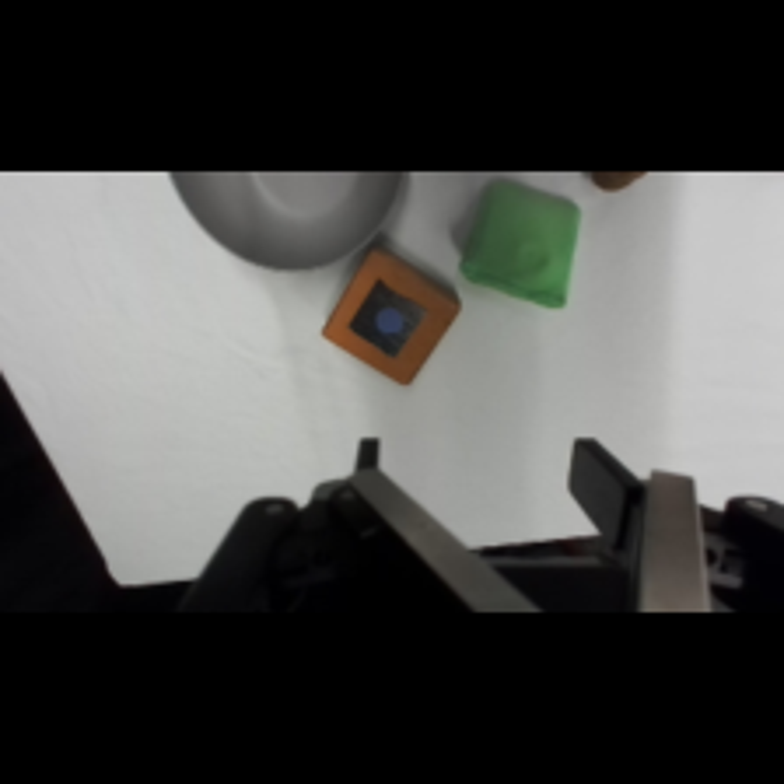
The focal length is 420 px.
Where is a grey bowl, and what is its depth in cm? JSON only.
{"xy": [267, 218], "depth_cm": 36.4}
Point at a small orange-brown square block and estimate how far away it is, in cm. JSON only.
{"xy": [390, 316], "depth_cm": 36.3}
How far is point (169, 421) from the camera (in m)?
0.46
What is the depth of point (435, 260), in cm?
37.8
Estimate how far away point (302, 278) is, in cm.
39.1
